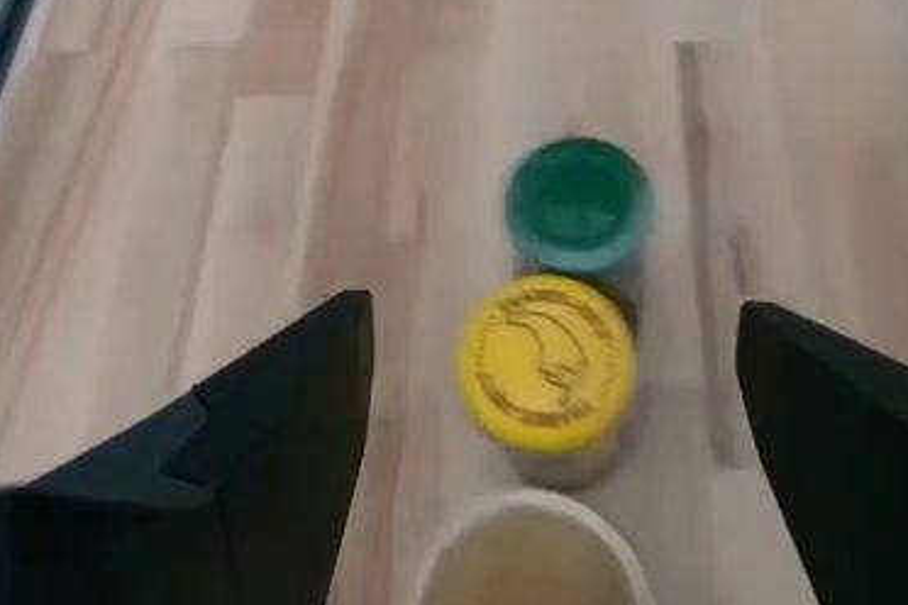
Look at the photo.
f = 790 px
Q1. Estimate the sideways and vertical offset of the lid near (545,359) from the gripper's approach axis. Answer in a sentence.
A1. To line the gripper up with the lid near (545,359) in its own frame, it should move 0.2 inches to the right and 2.4 inches down.

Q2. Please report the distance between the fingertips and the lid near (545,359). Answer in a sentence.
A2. The Euclidean distance from the gripper fingertips to the lid near (545,359) is 4.2 inches.

